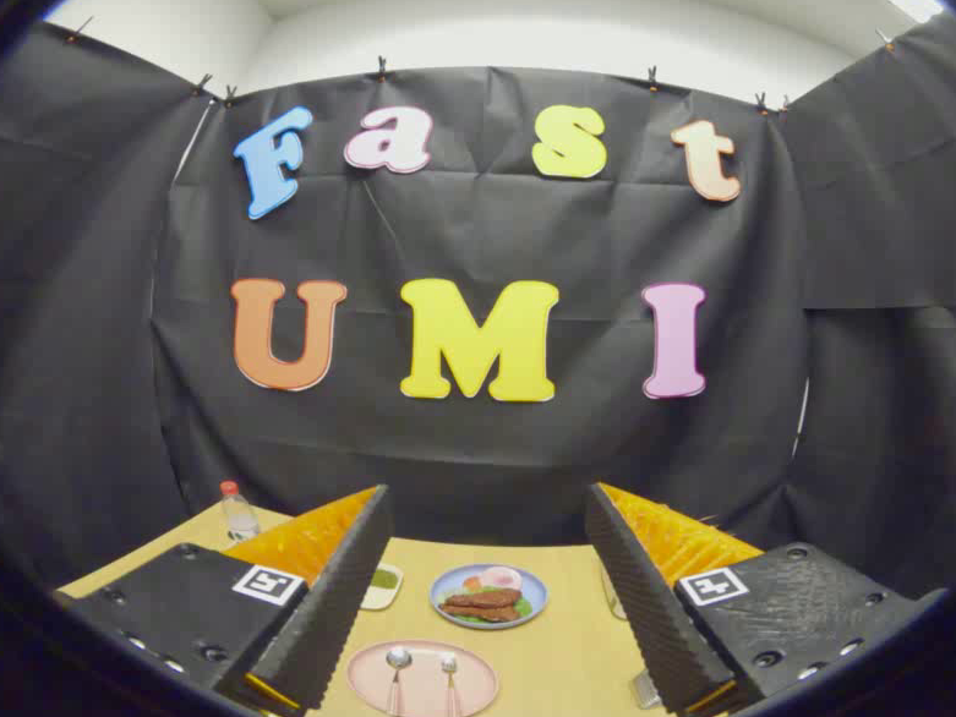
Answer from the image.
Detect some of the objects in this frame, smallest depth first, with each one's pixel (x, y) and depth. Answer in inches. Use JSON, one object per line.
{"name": "plastic bottle", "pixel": [242, 523], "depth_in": 18.8}
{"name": "blue plate", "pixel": [534, 591], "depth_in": 21.9}
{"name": "small green food bowl", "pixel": [387, 579], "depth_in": 22.0}
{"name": "orange letter U", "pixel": [255, 300], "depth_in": 35.8}
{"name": "yellow letter M", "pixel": [513, 334], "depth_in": 36.6}
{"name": "blue letter F", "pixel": [276, 147], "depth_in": 40.7}

